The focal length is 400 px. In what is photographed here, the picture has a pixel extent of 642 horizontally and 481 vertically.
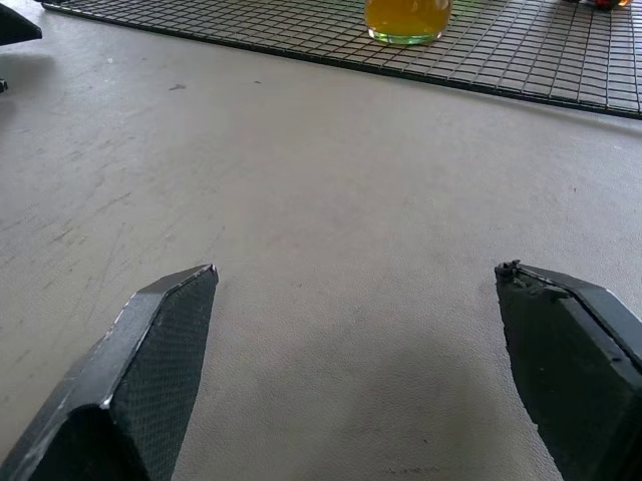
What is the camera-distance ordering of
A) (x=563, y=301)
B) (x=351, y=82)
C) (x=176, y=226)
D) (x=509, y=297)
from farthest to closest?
(x=351, y=82) > (x=176, y=226) > (x=509, y=297) > (x=563, y=301)

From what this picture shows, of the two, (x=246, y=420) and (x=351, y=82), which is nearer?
(x=246, y=420)

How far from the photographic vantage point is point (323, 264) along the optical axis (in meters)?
0.121

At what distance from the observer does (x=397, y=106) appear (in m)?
0.190

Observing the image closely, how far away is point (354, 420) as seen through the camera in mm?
88

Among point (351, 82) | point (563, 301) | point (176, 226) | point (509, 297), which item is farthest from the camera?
point (351, 82)

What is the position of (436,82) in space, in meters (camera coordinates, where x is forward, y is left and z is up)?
(0.211, -0.065, 0.084)

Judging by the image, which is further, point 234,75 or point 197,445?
point 234,75

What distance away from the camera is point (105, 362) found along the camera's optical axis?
0.061 m

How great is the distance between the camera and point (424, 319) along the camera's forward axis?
4.20 inches

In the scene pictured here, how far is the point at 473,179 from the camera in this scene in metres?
0.150

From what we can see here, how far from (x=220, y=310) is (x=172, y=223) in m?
0.041

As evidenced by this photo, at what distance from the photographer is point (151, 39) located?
26.9cm

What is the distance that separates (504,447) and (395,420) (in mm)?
23

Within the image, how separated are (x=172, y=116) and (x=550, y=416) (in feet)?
0.608

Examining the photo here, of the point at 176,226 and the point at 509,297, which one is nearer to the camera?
the point at 509,297

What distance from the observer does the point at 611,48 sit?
0.231 metres

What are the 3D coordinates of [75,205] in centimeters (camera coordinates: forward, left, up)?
(14.1, 8.6, 1.2)

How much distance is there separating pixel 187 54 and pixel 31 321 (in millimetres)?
197

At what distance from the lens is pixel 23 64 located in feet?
0.786

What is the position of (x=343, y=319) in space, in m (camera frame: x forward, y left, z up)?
(0.107, -0.008, -0.021)

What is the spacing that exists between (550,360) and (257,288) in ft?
0.242

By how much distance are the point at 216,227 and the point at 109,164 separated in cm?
6.4
